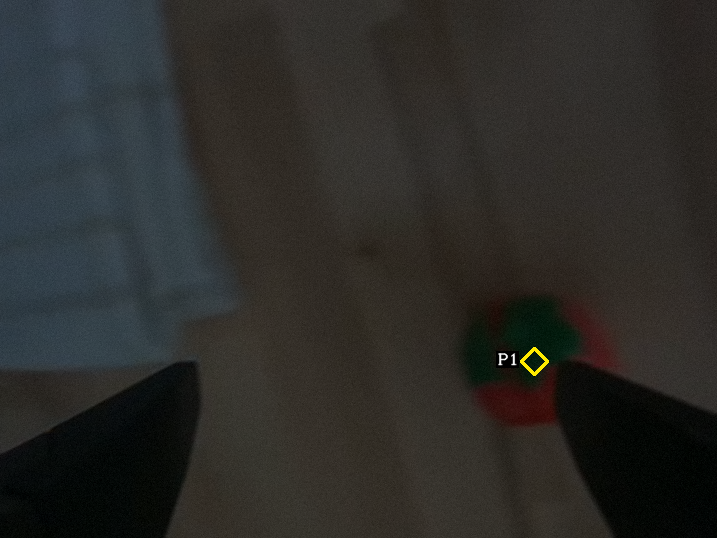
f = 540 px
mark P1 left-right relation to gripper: right
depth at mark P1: 15 cm
